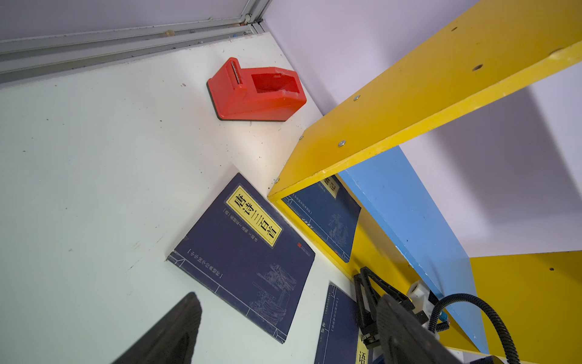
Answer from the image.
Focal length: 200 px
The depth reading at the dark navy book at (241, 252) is 0.28 m.
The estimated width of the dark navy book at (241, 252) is 0.14 m.
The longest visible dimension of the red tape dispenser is 0.16 m.
